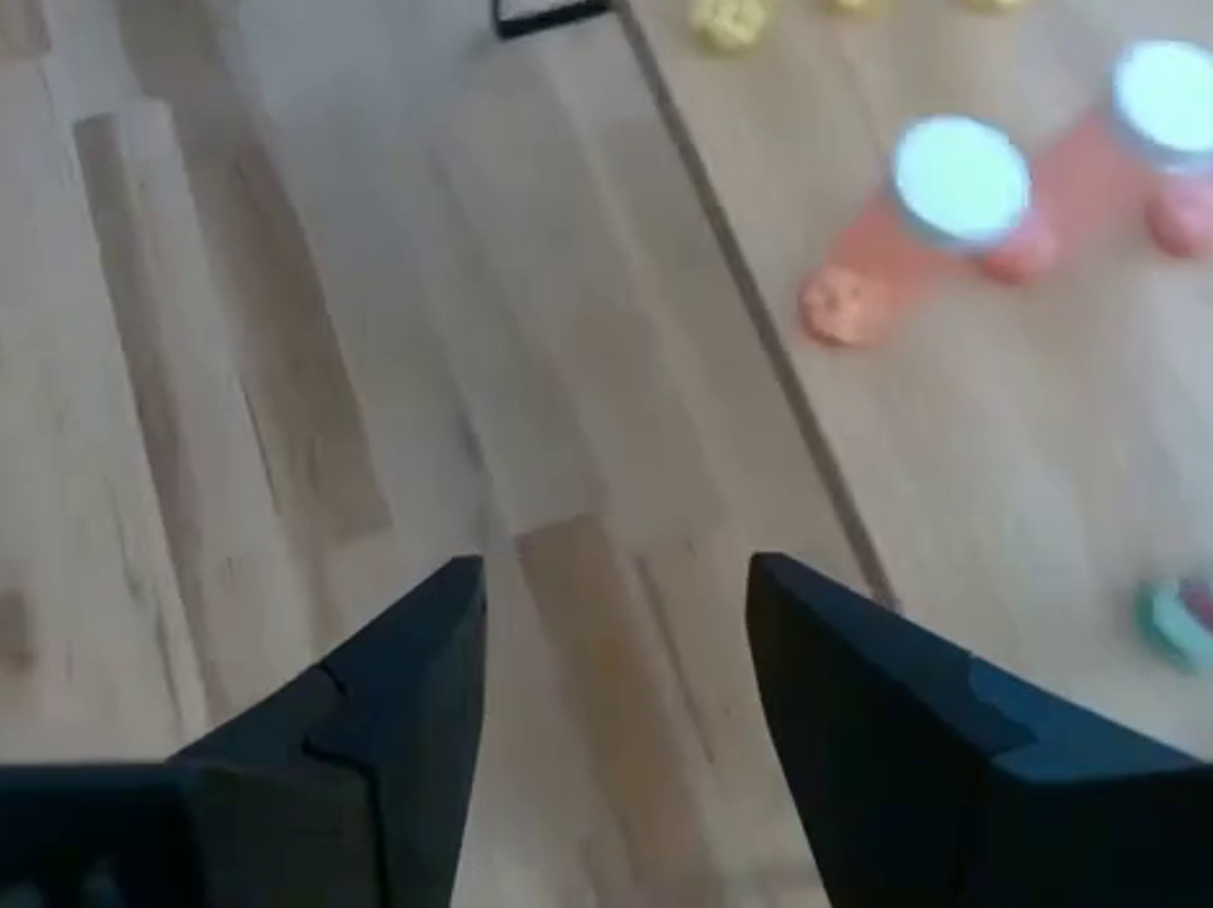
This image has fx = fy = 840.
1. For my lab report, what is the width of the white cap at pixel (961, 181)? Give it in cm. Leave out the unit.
2.7
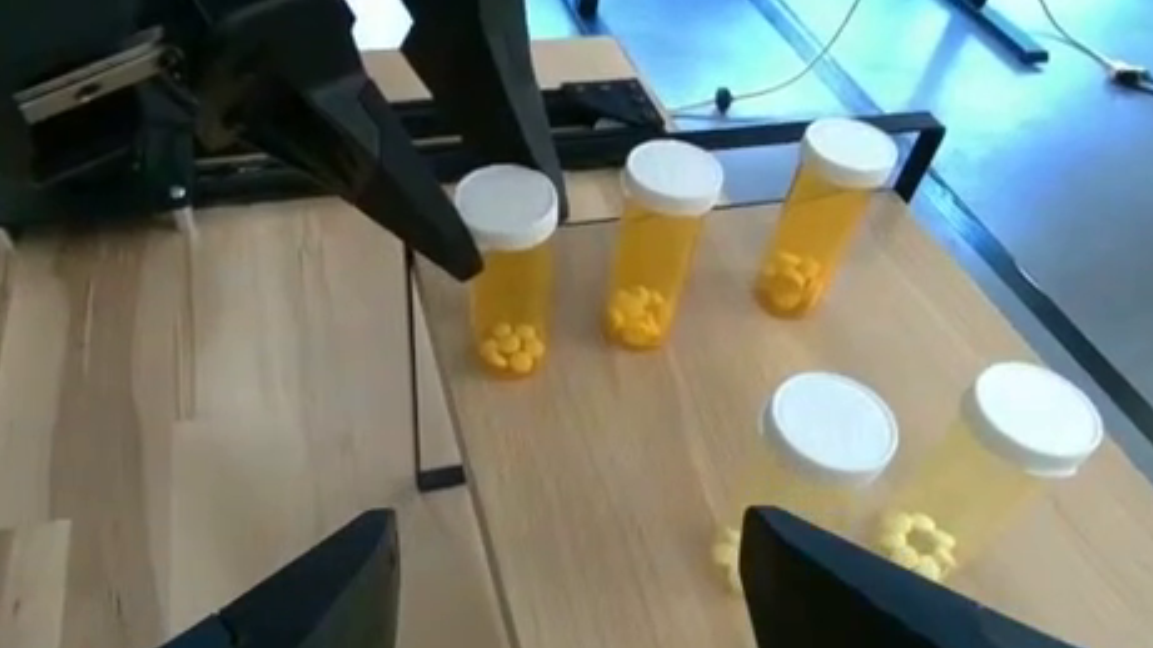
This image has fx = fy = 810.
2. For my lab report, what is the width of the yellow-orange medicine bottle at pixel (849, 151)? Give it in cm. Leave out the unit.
2.4
